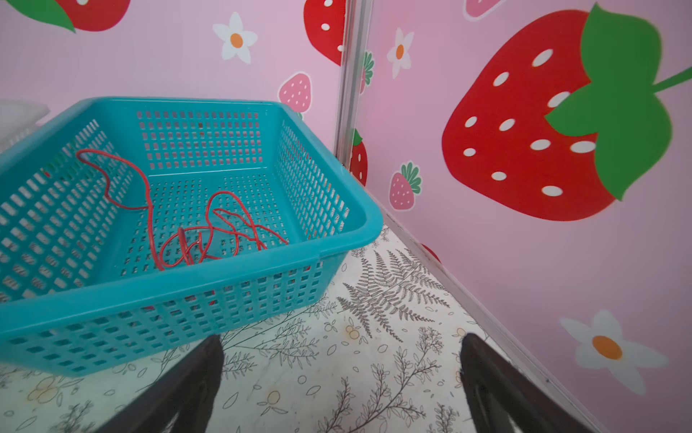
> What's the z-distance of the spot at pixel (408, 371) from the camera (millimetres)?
202 millimetres
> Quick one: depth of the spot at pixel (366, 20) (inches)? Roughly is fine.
16 inches
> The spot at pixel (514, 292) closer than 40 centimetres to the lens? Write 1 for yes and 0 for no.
1
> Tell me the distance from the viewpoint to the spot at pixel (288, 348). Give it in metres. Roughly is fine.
0.20 metres
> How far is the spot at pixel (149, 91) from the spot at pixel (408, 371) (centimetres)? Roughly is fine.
48 centimetres
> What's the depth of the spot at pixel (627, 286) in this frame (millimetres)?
191 millimetres
